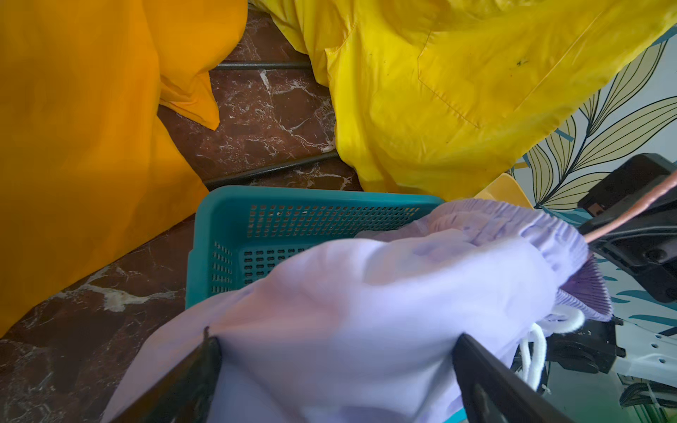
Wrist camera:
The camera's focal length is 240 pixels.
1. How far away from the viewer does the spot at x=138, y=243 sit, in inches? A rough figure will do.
Depth: 11 in.
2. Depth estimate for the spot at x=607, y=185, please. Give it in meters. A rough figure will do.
The camera is 0.22 m from the spot at x=607, y=185.
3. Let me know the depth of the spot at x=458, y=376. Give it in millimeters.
Approximately 92 mm.
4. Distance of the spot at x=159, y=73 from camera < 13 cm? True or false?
false
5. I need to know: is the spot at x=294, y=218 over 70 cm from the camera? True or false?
false
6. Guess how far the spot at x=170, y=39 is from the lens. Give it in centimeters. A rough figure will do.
I'd say 27 cm.
